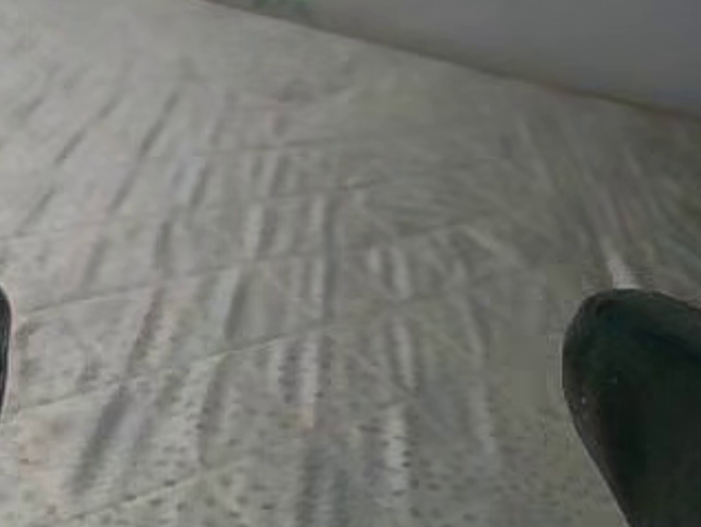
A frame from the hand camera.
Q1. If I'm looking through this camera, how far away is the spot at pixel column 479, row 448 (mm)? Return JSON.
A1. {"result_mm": 680}

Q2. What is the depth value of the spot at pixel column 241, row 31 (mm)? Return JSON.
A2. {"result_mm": 1259}

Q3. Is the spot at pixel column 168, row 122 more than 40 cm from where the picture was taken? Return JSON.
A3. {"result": true}

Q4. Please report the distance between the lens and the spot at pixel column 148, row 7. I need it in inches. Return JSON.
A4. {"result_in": 49.4}

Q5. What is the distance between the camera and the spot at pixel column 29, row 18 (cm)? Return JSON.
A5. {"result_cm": 111.3}

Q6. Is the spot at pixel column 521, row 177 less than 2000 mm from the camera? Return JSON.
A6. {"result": true}

